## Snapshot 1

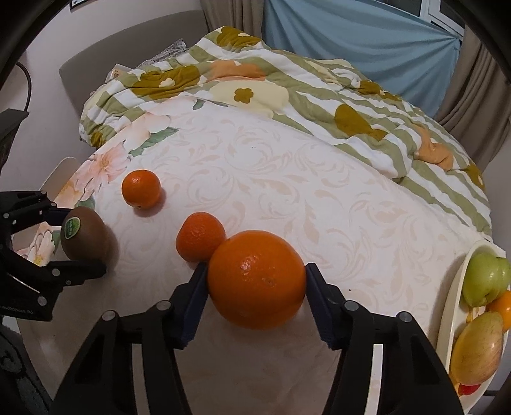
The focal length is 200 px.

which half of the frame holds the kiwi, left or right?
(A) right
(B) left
B
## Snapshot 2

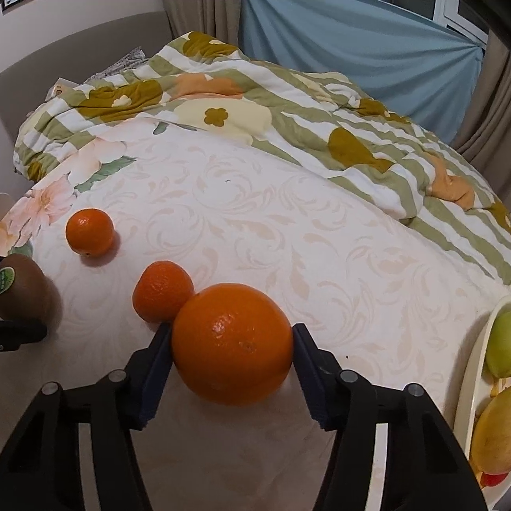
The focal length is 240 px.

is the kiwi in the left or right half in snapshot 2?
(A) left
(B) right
A
